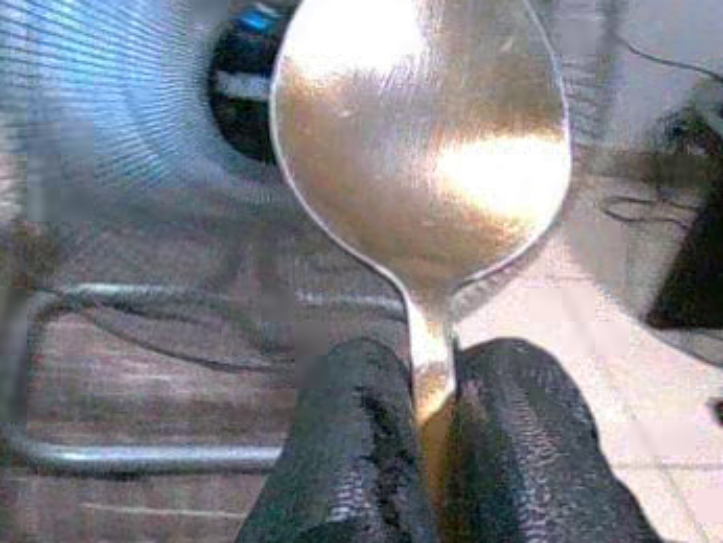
Question: What's the distance to the shiny metal spoon at x=423, y=105 from the camera position (m)? Round it. Use a full sentence.
Answer: Seen from the camera, the shiny metal spoon at x=423, y=105 lies at a depth of 0.12m.

Question: From the camera's point of view, is pixel x=508, y=483 or pixel x=389, y=270 farther away? Use a full sentence.
Answer: Checking pixel x=389, y=270 against pixel x=508, y=483, the farther from the camera turns out to be pixel x=389, y=270.

Question: Let me know the depth of pixel x=19, y=40. Answer in m. Round it. Use a full sentence.
Answer: The camera is separated from pixel x=19, y=40 by 0.48m.

Question: Give the depth of pixel x=88, y=541 relative to the camera. Answer in m. Round it. Use a full sentence.
Answer: Measured from the camera, pixel x=88, y=541 is 0.61m away.

Question: Let me know the depth of pixel x=111, y=493. Answer in m. Round it. Use a full sentence.
Answer: Measured from the camera, pixel x=111, y=493 is 0.61m away.

Question: Which of these is closer to the viewer: pixel x=63, y=508 or pixel x=276, y=97? Use a full sentence.
Answer: In this photo, of pixel x=63, y=508 and pixel x=276, y=97, the one closer to the camera is pixel x=276, y=97.

